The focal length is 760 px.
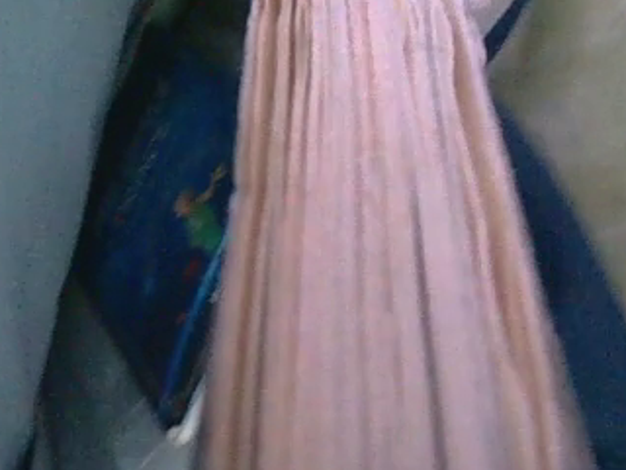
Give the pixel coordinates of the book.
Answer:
(374, 300)

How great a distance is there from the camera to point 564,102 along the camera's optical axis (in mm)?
292

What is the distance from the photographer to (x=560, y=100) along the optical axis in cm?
29.4

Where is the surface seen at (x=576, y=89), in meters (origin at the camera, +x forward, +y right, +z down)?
(0.290, 0.098, -0.054)

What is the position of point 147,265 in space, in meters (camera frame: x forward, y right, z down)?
(0.333, -0.072, 0.014)

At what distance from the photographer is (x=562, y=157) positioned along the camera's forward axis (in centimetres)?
28.4

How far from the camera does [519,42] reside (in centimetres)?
32.0

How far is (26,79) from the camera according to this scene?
255 mm

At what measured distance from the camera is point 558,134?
0.289m

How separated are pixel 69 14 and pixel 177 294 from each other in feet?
0.374

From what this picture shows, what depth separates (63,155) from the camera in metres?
0.276

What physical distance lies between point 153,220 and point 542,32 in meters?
0.179

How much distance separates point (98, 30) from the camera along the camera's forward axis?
28.3 centimetres
